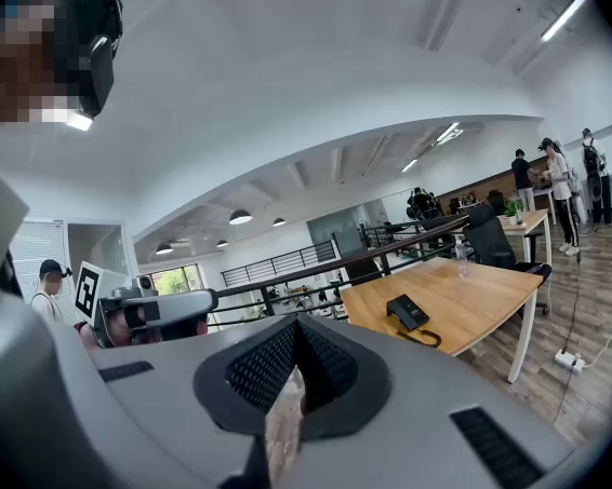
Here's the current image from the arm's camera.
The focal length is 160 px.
Check which of the surface at (x=200, y=318) and the surface at (x=331, y=369) is farther from the camera. Tell me briefly.
=> The surface at (x=200, y=318) is the farther one.
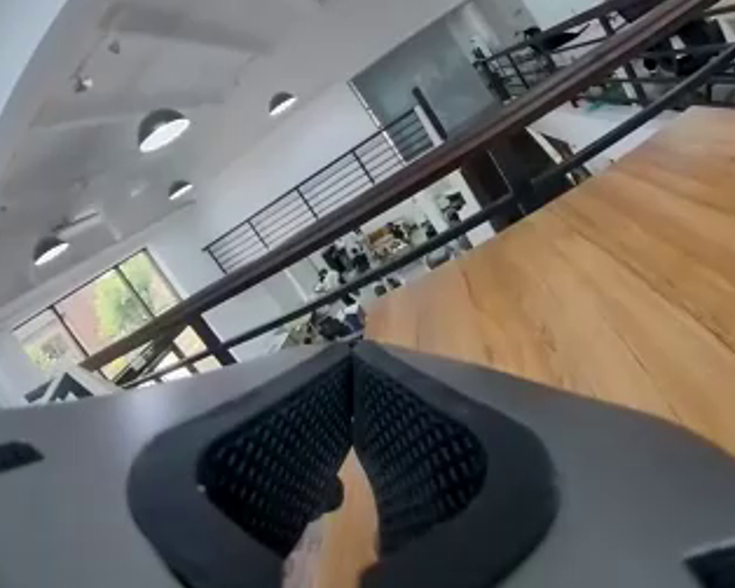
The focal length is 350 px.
Check which of the surface at (x=363, y=127) and the surface at (x=651, y=153) is farther from the camera. Tell me briefly.
=> The surface at (x=363, y=127) is the farther one.
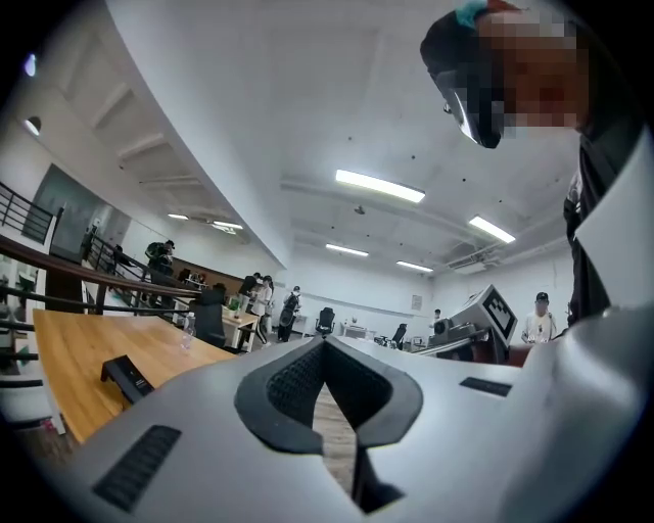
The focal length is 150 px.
Check which of the surface at (x=326, y=365) and the surface at (x=358, y=380) is farther from the camera. Tell me briefly.
=> The surface at (x=326, y=365) is the farther one.
